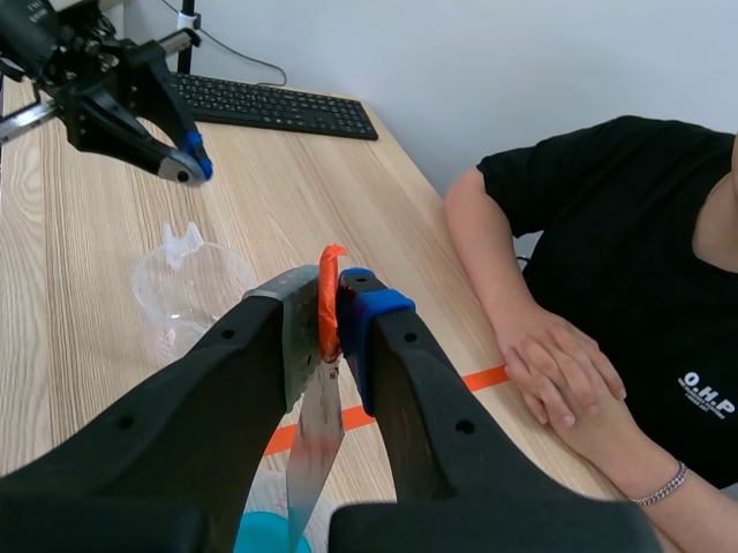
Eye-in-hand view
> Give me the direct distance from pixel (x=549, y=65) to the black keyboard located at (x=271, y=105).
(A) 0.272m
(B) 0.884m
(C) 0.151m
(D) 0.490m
D
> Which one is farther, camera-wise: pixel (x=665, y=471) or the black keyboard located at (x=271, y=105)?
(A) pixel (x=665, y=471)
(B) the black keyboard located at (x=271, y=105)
B
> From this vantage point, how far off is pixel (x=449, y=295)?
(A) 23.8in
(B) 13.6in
A
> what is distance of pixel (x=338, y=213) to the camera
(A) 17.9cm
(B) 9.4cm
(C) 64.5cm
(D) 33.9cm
C
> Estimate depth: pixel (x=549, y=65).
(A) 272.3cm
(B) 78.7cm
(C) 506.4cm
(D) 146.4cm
B
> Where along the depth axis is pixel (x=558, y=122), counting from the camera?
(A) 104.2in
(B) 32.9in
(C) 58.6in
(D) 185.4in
B
